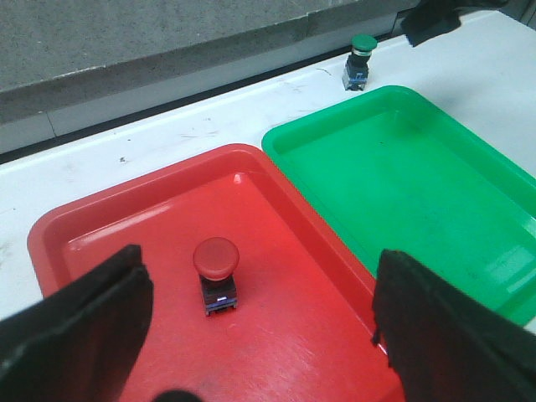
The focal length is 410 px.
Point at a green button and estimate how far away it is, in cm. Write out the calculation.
Location: (363, 42)
Endpoints: (352, 43), (377, 43)
Size in the image = 377 − 352 = 25 px
Real size ≈ 3.7 cm
Depth = focal length × real size ÷ size in the image = 410 × 3.7 ÷ 25 = 60.7 cm
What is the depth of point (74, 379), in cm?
7.5
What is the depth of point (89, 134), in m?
0.55
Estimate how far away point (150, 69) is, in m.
0.51
